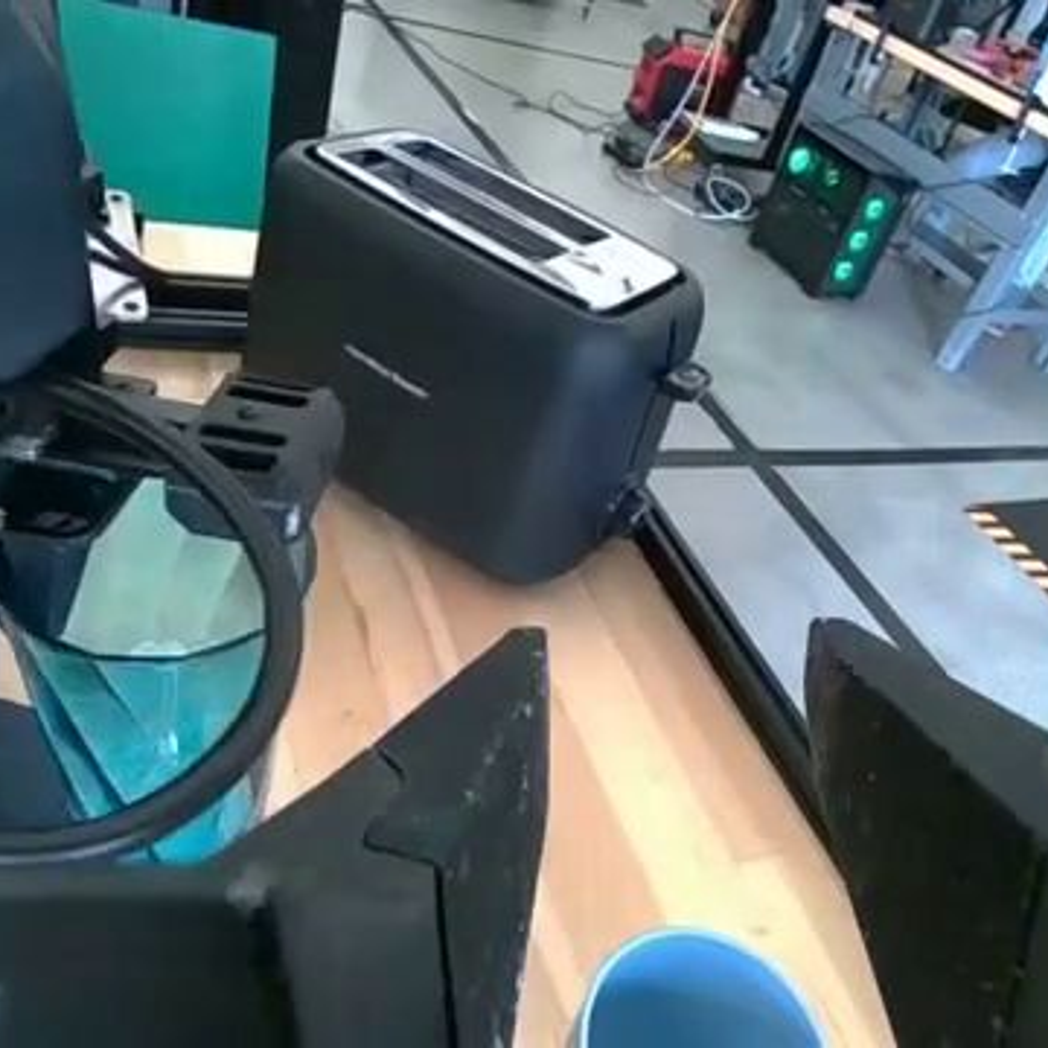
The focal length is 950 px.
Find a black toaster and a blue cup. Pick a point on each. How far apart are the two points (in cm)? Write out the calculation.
Black toaster: pixel (493, 324), depth ≈ 45.8 cm
Blue cup: pixel (685, 991), depth ≈ 29.7 cm
Difference across the image ≈ 25.3 cm
Depth difference = 45.8 - 29.7 = 16.1 cm
Total distance = √(difference across the image² + depth difference²) = √(25.3² + 16.1²) = 30.0 cm
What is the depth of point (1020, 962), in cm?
6.2
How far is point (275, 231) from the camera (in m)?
0.50
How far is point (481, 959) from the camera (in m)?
0.07
